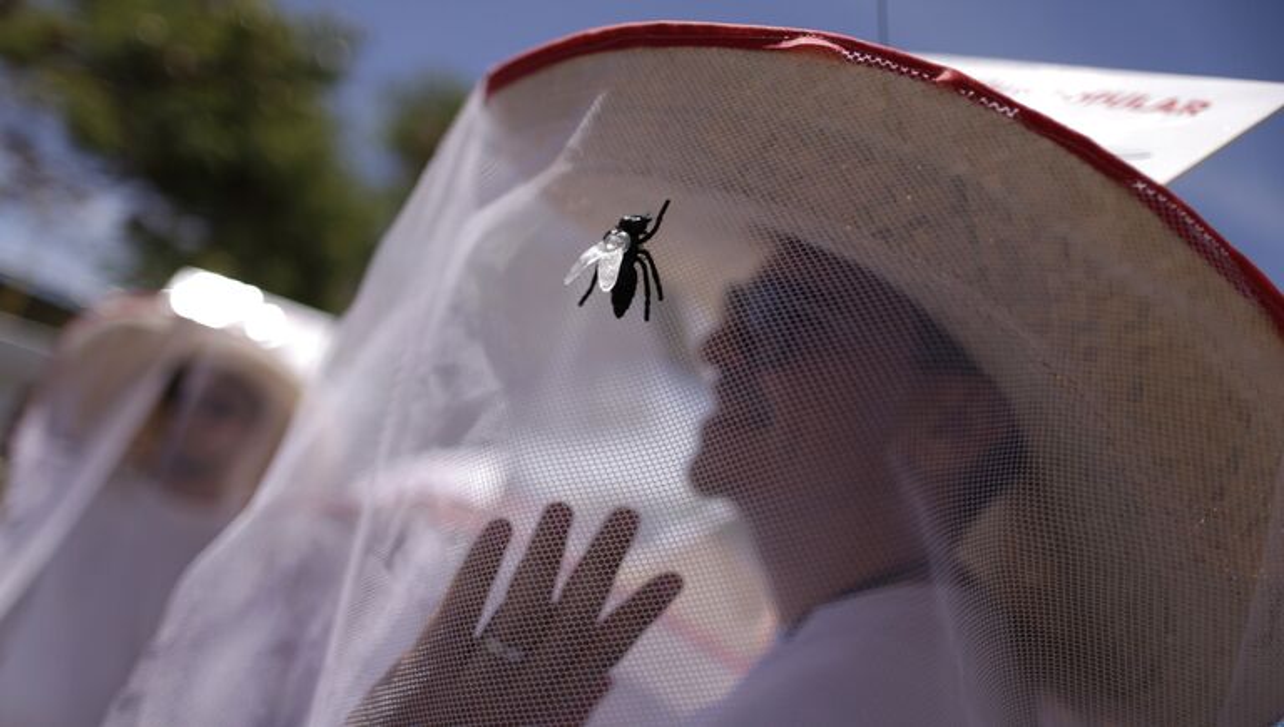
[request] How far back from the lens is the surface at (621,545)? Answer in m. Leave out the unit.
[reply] 0.811
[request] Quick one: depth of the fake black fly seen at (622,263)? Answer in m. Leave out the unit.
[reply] 0.825
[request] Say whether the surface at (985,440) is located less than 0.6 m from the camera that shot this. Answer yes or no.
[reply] No
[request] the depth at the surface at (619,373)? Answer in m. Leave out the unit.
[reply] 0.836
